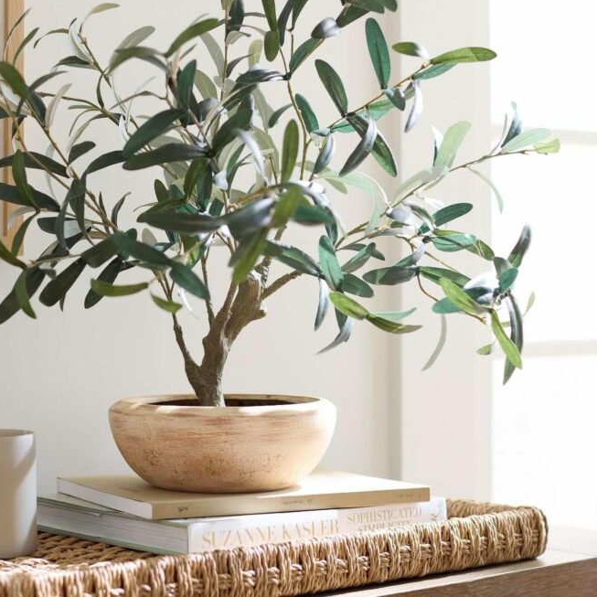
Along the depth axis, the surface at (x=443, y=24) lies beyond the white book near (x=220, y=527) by 0.56 m.
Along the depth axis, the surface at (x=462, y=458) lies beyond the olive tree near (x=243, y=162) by 0.38 m.
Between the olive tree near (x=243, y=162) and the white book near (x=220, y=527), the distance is 0.35 m.
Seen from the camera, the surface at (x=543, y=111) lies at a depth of 2.31 m.
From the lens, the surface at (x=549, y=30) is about 2.32 m away.
